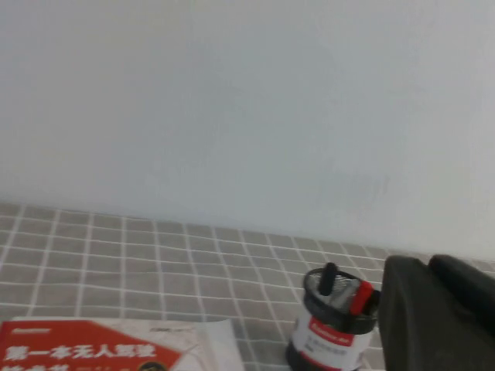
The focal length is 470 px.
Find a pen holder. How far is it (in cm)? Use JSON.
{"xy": [332, 324], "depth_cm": 48.2}
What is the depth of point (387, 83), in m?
0.749
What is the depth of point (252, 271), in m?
0.704
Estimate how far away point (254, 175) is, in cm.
78.2
